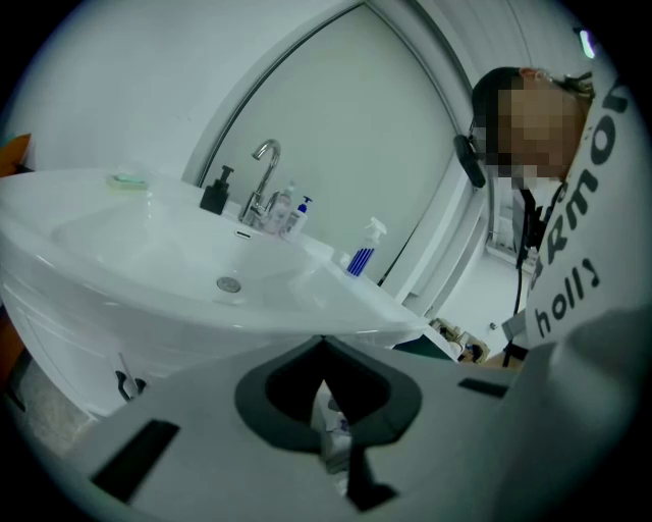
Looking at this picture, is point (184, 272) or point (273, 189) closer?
point (184, 272)

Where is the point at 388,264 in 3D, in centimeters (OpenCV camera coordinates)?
(62.5, 4.0, 140.2)

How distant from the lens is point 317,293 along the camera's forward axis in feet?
1.66

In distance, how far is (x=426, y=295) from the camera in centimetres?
195.3

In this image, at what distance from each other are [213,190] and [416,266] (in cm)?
148.5

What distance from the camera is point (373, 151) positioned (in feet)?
2.60

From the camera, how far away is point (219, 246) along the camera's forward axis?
401mm

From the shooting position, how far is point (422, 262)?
1288mm

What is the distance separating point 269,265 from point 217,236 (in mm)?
186

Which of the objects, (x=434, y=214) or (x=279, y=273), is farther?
(x=434, y=214)

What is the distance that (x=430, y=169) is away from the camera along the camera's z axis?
107.4 cm

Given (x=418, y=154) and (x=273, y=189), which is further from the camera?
(x=418, y=154)

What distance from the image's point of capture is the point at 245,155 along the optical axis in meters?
0.55

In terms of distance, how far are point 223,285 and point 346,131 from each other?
0.91m

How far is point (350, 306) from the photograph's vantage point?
40.6 centimetres

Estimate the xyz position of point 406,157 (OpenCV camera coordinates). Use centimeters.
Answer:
(60.8, -74.9, 91.5)

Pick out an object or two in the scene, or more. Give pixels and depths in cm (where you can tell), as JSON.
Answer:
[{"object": "blue-striped spray bottle", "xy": [364, 250], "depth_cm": 58.2}, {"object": "curved chrome faucet", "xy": [263, 176]}, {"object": "black pump dispenser", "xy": [215, 191], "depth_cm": 35.6}]

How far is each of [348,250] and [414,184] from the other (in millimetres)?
778
